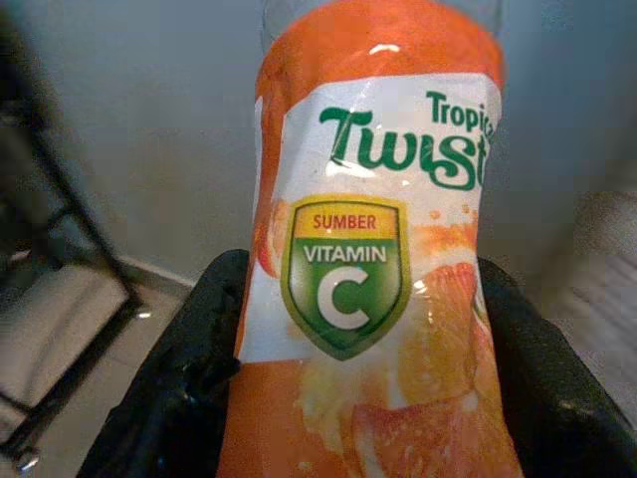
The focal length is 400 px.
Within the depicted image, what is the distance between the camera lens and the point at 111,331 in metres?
0.826

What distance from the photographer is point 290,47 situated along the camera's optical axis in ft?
0.239

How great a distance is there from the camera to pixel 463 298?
6.3 centimetres

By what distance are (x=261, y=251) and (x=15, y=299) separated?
1.053 m

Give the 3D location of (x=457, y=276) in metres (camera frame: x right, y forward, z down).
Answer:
(0.022, 0.064, 0.007)

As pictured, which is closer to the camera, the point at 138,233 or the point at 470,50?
the point at 470,50

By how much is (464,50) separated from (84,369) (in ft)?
3.010

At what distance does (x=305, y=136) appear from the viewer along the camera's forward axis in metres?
0.069

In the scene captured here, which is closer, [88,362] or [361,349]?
[361,349]

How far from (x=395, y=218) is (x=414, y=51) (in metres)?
0.029

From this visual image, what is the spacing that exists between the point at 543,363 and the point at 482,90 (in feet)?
0.156

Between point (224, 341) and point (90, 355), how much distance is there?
0.875 meters

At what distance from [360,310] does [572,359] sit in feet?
0.114

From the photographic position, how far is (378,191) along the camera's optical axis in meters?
0.064

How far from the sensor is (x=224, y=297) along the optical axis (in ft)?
0.234

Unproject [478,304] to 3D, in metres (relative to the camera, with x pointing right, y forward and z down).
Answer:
(0.026, 0.066, 0.011)

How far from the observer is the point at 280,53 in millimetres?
75

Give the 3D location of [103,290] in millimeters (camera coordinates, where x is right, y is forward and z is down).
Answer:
(-477, 887, 124)

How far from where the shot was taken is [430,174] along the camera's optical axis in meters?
0.066

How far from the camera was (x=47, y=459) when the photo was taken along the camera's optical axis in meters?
0.734

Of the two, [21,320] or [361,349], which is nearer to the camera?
[361,349]
